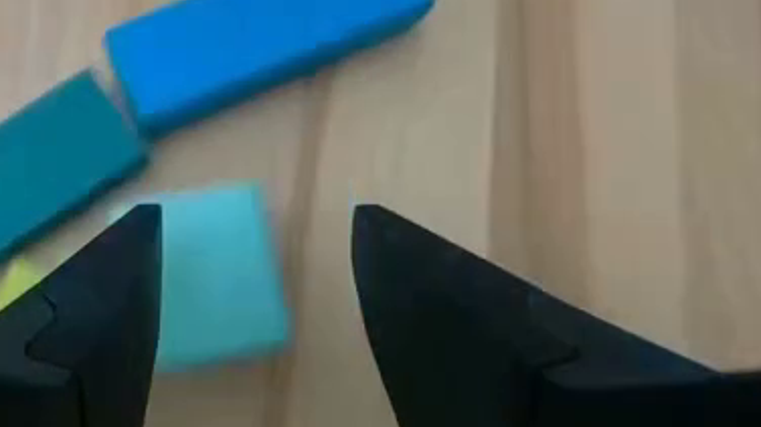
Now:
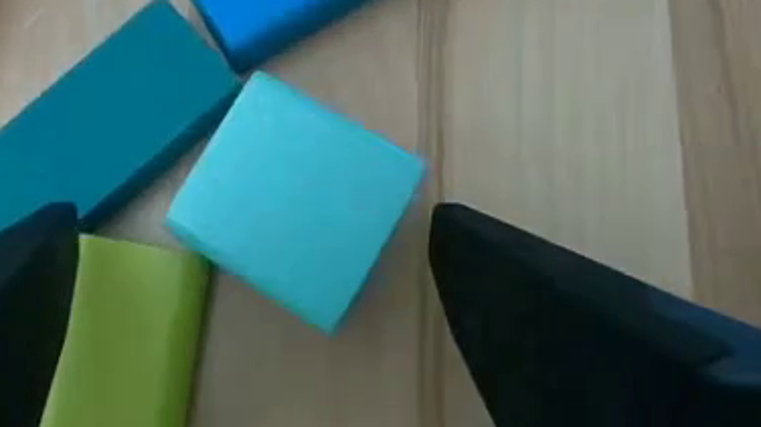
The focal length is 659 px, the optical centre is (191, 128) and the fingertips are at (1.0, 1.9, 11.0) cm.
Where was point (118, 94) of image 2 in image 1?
[41, 148]
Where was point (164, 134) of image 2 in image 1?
[78, 187]
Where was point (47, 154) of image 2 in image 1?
out of view
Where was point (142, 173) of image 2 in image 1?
[58, 216]
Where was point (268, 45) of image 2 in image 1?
[175, 120]
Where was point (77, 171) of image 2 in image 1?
[2, 210]
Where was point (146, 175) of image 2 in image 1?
[60, 218]
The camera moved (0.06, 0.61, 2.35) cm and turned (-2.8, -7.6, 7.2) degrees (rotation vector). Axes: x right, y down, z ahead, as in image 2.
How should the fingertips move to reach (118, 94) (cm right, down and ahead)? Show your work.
In image 1: (41, 148)
Lens distortion: small
With the camera's turn undone = (41, 148) rotated by (2.8, 7.6, -7.2) degrees = (132, 129)
Disparity in y = 129 − 94 = 35 px
Pixels from centre = 129 − 128 = 1 px
Depth = (focal length × move down − pixels from centre × move ahead) ÷ disparity = (659 × 0.61 − 1 × 2.35) ÷ 35 = (401.99 − 2.35) ÷ 35 = 399.64 ÷ 35 = 11.4 cm
Right of the camera = (x − centre x) × depth ÷ focal length = (118 − 191) × 11.4 ÷ 659 = -1.3 cm
Down from the camera = (y − centre y) × depth ÷ focal length = (94 − 128) × 11.4 ÷ 659 = -0.6 cm
Offset = (right, down, depth) − fingertips = (-1.3, -0.6, 11.4) − (1.0, 1.9, 11.0) = (-2.3, -2.5, 0.4) cm
Would closing now pinch that exact spot? no
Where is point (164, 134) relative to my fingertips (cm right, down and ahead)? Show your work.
In image 1: (78, 187)
Lens distortion: small
With the camera's turn undone = (78, 187) rotated by (2.8, 7.6, -7.2) degrees = (173, 162)
Disparity in y = 162 − 134 = 28 px
Pixels from centre = 162 − 128 = 34 px
Depth = (focal length × move down − pixels from centre × move ahead) ÷ disparity = (659 × 0.61 − 34 × 2.35) ÷ 28 = (401.99 − 79.9) ÷ 28 = 322.09 ÷ 28 = 11.5 cm
Right of the camera = (x − centre x) × depth ÷ focal length = (164 − 191) × 11.5 ÷ 659 = -0.5 cm
Down from the camera = (y − centre y) × depth ÷ focal length = (134 − 128) × 11.5 ÷ 659 = 0.1 cm
Offset = (right, down, depth) − fingertips = (-0.5, 0.1, 11.5) − (1.0, 1.9, 11.0) = (-1.5, -1.8, 0.5) cm
Would closing now pinch that exact spot? maybe
